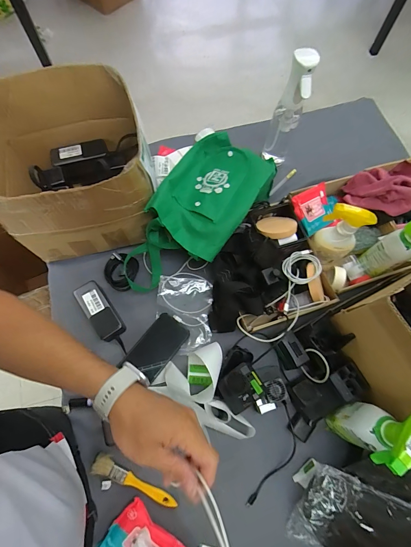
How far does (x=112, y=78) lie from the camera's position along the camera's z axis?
1.895 feet

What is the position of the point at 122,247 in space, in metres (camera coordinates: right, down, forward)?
(-0.205, -0.065, 0.704)

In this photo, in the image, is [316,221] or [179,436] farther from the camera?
[316,221]

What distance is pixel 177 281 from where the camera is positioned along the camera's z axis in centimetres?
66.6

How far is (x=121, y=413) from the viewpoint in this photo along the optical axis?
0.307 meters

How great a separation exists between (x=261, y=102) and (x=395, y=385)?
1.688m

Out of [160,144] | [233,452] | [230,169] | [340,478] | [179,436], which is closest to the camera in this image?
[179,436]

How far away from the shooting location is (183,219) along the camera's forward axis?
1.936 feet

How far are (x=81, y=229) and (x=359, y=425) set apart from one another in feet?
2.029

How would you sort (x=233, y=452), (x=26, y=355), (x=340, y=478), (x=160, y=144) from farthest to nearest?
(x=160, y=144) > (x=233, y=452) > (x=340, y=478) > (x=26, y=355)

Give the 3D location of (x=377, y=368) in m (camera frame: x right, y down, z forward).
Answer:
(0.295, 0.163, 0.489)

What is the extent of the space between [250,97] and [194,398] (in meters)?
1.767

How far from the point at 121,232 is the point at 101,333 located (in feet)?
0.713

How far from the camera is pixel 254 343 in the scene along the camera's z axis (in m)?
0.637

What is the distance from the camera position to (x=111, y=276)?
670 mm

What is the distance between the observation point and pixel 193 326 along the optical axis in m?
0.648

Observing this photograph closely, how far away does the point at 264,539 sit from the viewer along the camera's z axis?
0.515 m

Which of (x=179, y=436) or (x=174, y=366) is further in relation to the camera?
(x=174, y=366)

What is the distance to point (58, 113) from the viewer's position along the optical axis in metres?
0.626

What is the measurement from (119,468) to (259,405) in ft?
0.960

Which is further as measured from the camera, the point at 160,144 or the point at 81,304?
the point at 160,144

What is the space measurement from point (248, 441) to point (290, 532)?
15.8 centimetres

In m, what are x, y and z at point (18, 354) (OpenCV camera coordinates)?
(-0.223, 0.097, 0.342)
